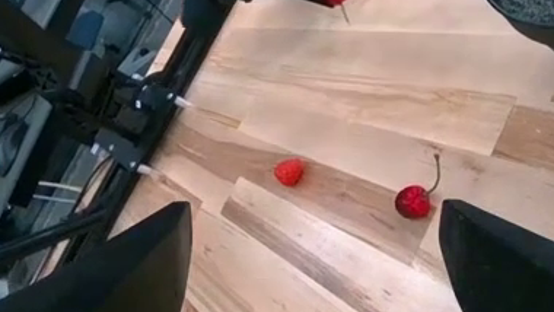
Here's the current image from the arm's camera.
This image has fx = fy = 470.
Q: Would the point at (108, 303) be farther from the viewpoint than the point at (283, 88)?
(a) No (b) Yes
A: a
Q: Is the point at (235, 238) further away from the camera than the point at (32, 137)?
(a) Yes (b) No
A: b
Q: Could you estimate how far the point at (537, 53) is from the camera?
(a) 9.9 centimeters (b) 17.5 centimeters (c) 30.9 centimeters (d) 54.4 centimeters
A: c
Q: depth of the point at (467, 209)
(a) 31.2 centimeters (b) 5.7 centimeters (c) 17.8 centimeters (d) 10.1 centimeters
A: d
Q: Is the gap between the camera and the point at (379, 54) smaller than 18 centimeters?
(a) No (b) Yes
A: a
